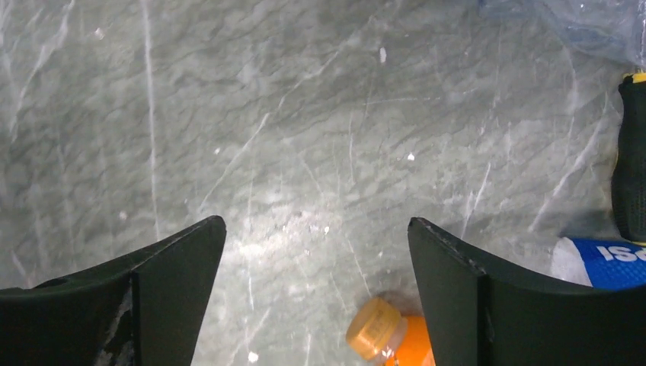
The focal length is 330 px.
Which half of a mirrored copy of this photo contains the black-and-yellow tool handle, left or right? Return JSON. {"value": "left"}
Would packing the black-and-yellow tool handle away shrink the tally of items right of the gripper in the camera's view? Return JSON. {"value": "yes"}
